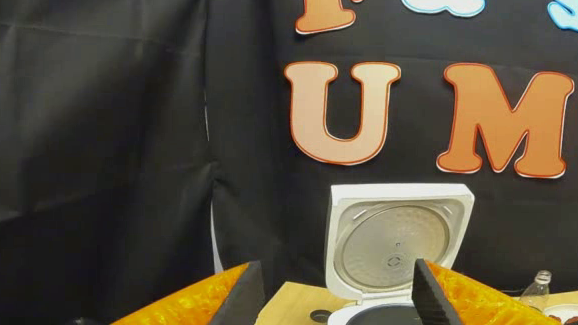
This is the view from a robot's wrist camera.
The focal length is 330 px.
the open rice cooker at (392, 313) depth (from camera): 47.6 cm.
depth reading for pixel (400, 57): 73.1 cm.
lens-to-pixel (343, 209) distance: 43.0 cm.
